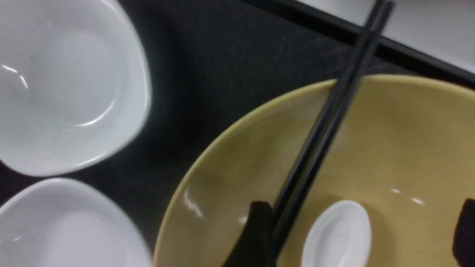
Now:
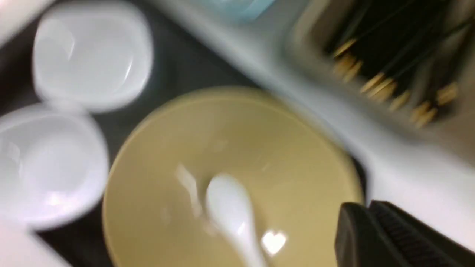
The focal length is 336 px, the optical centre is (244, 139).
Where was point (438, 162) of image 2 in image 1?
out of view
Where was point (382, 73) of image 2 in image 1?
out of view
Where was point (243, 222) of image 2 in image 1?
out of view
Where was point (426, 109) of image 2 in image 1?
out of view
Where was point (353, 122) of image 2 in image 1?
out of view
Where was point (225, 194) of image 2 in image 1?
[329, 242]
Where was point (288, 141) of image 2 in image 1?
[421, 148]
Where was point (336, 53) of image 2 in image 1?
out of view
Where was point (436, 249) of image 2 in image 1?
on the gripper
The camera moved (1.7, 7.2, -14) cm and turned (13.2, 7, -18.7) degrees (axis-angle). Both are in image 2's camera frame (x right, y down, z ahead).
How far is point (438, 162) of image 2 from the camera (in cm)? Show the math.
In image 1: out of view, so can't triangulate
Depth by eye ≈ 38.6 cm
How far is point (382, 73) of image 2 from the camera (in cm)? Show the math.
In image 1: out of view, so can't triangulate
Depth by eye ≈ 37.7 cm
